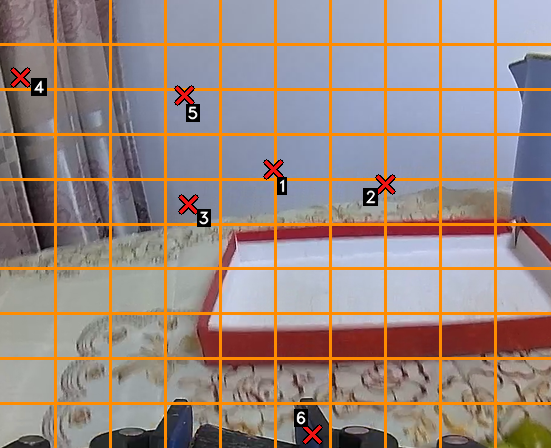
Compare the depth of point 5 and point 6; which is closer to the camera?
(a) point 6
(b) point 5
a
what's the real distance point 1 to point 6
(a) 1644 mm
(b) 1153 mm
b
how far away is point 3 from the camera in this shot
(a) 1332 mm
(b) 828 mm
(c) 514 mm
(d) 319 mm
a
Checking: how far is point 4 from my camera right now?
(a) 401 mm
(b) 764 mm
b
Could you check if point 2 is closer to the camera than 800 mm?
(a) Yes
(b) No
b
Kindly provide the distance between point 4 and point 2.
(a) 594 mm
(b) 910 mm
b
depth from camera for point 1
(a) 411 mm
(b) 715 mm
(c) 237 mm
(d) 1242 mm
d
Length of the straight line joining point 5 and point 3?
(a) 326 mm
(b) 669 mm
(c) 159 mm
a
